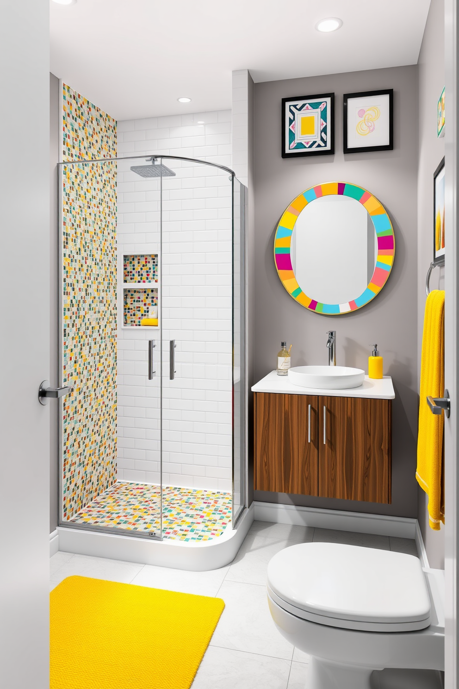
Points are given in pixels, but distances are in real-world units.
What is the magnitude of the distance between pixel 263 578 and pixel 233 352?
117 cm

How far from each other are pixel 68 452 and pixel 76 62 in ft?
7.16

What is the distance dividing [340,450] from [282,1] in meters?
2.13

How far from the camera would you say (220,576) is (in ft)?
7.83

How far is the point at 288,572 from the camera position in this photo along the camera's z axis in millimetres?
1548

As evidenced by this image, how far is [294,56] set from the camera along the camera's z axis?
2.65 meters

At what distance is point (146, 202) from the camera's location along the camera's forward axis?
2547mm

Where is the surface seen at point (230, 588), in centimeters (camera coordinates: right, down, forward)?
(1, 116, 228)

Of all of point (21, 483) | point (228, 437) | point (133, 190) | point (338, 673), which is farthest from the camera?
point (228, 437)

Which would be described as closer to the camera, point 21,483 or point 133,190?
point 21,483

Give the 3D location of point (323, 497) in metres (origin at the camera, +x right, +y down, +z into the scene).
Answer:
(0.52, 0.84, 2.64)

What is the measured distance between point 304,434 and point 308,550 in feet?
2.79

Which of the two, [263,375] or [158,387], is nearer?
[158,387]

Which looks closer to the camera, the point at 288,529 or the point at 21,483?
the point at 21,483

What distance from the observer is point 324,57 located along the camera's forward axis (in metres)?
2.65

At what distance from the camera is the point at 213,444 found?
10.1 ft

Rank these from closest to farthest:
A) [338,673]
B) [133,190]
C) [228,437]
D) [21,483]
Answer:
[21,483] < [338,673] < [133,190] < [228,437]

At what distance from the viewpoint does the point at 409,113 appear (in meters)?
2.72

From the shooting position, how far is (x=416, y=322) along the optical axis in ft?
9.01

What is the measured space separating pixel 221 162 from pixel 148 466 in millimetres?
2100

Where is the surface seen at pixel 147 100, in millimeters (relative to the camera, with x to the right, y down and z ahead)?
(-544, -1616, 3162)

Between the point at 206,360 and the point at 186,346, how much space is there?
0.18 m

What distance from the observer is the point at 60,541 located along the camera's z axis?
8.61 ft
